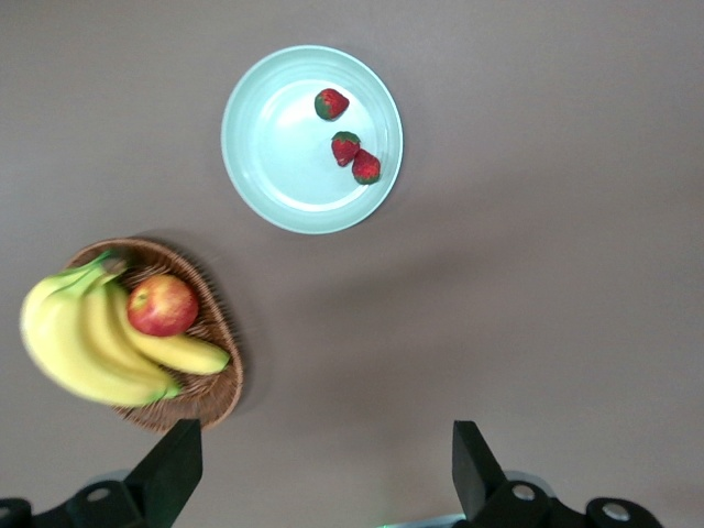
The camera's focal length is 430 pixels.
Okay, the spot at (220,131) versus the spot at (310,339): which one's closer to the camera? The closer one is the spot at (220,131).
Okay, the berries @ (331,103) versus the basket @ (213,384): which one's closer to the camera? The closer one is the berries.
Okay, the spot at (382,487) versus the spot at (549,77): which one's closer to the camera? The closer one is the spot at (549,77).
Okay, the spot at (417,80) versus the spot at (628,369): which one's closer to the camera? The closer one is the spot at (417,80).
